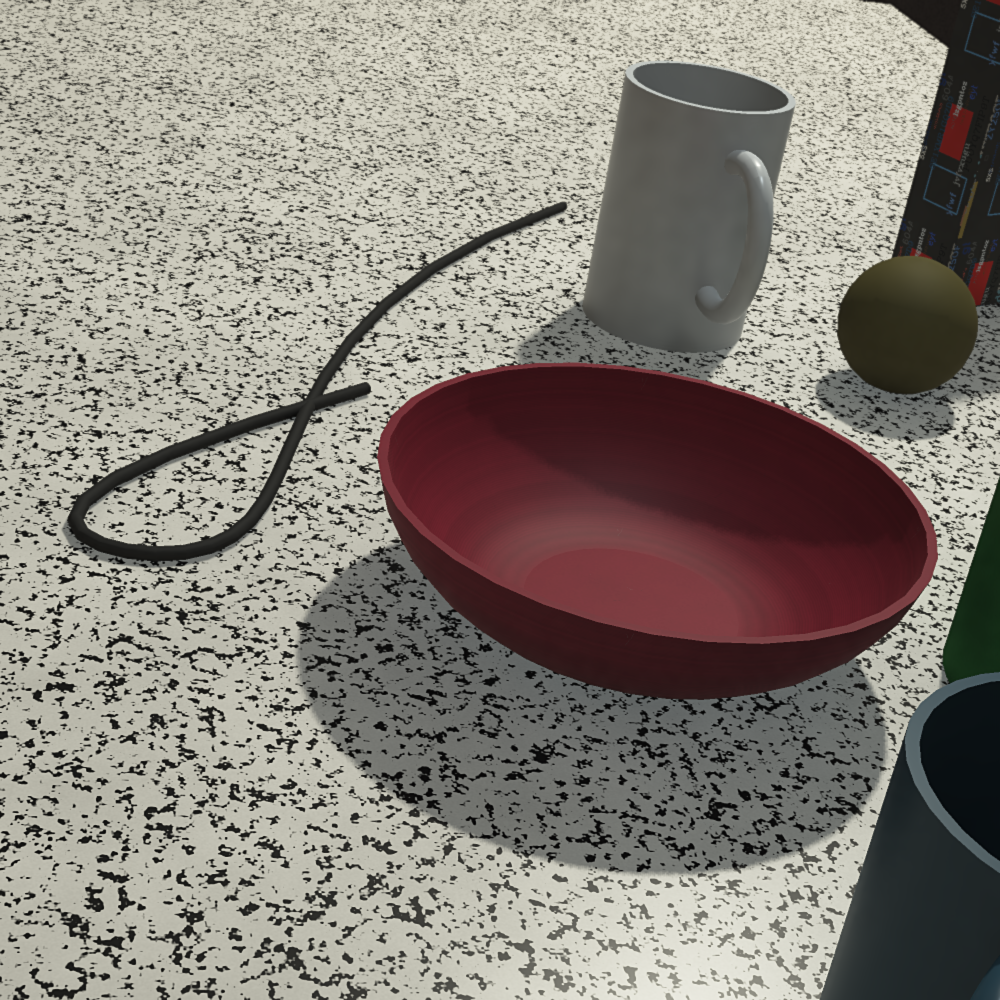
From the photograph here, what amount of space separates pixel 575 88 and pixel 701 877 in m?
0.723

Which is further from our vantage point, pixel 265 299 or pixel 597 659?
pixel 265 299

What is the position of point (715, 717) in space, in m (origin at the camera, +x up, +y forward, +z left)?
(-0.062, 0.502, -0.062)

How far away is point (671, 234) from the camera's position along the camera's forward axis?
709 millimetres

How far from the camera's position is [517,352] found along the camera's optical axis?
27.87 inches

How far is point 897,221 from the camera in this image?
936 millimetres

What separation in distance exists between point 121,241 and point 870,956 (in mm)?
499

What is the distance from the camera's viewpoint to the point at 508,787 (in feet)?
1.506

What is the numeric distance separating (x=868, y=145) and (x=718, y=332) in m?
0.378

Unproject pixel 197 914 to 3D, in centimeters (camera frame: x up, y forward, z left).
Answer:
(-9.5, 40.1, 6.9)

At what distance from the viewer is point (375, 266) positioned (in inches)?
30.18

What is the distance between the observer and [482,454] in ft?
1.874

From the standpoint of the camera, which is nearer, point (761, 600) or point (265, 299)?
point (761, 600)

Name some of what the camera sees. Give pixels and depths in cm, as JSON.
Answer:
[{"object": "mug", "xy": [687, 205], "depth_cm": 70.3}, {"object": "bowl", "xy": [652, 527], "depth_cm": 58.2}]

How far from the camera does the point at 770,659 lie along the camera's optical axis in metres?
0.457

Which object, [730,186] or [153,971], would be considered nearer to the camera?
[153,971]

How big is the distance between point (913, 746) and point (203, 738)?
19.2 centimetres

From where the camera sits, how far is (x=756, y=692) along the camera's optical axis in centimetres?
47.9
